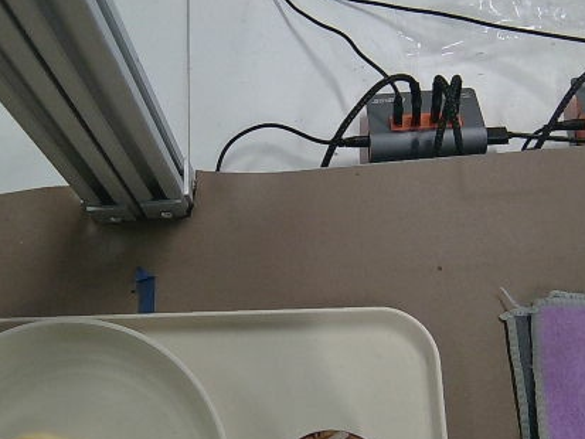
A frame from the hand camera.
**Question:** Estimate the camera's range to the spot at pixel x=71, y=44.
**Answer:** 28.0 centimeters.

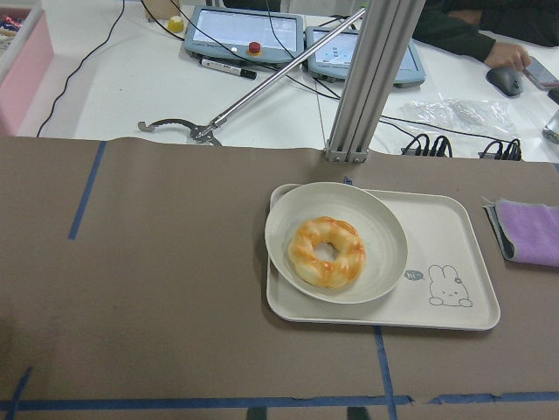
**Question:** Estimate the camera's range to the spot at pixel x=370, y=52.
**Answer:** 52.9 centimeters.

